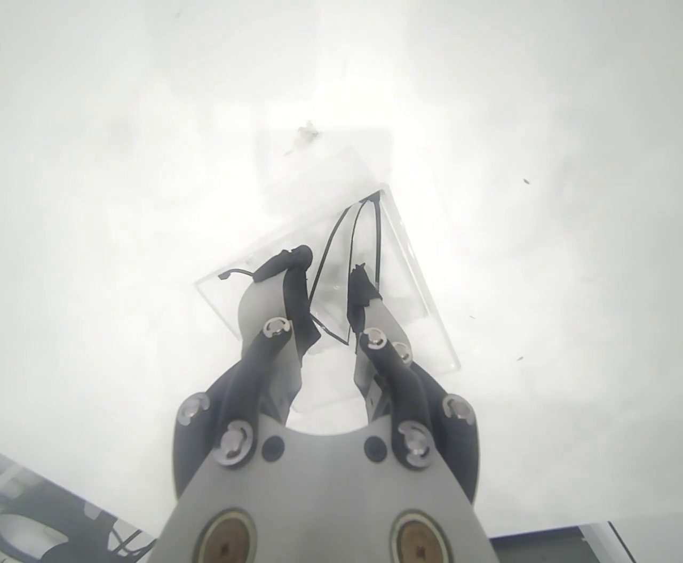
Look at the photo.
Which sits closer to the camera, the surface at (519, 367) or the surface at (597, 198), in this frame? The surface at (597, 198)
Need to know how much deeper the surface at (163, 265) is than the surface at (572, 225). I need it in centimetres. 3.5 centimeters
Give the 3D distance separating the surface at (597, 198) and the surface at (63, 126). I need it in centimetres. 27.6 centimeters
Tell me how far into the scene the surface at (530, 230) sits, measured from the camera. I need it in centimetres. 12.4 centimeters
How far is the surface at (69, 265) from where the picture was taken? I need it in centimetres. 16.5 centimeters
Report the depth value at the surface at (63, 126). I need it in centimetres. 12.8 centimeters
